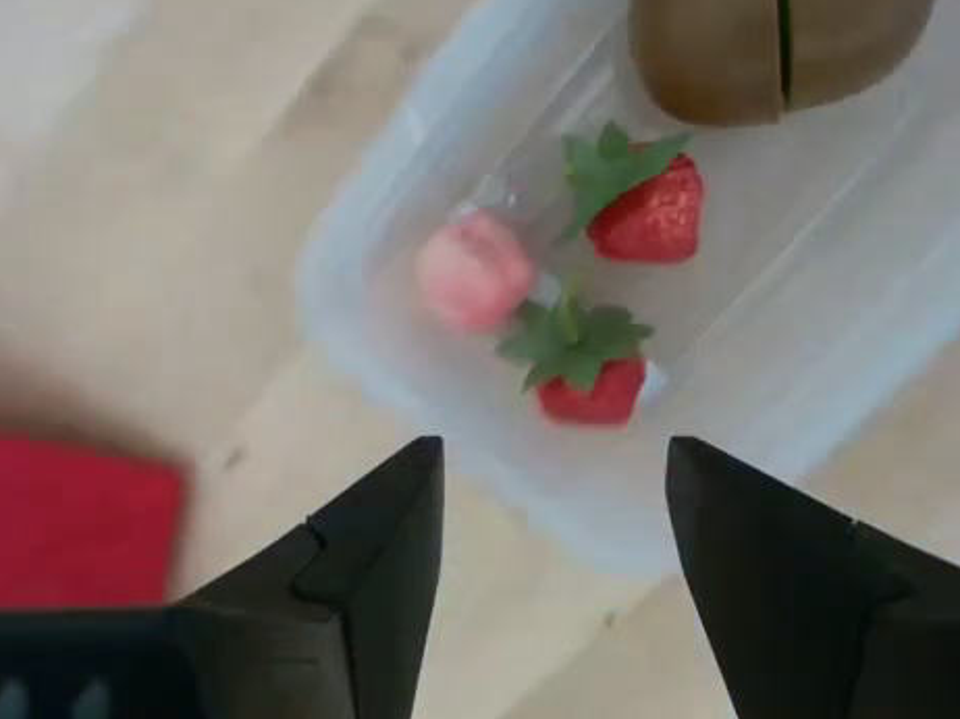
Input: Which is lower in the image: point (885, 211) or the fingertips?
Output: In the image, the fingertips appear lower than point (885, 211).
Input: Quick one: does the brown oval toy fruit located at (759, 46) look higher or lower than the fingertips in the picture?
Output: In the picture, the brown oval toy fruit located at (759, 46) appears higher than the fingertips.
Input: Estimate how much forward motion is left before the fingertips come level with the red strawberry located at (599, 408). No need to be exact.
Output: 70mm.
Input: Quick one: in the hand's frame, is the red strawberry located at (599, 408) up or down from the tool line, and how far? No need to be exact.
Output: Shift 20mm down.
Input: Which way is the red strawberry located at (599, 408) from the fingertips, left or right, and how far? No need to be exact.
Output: Approximately 17mm right.
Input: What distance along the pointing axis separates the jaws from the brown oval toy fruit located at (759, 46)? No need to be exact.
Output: I'd say 55mm.
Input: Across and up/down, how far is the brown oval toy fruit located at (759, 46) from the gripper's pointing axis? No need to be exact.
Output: Move 43mm right and 68mm up.
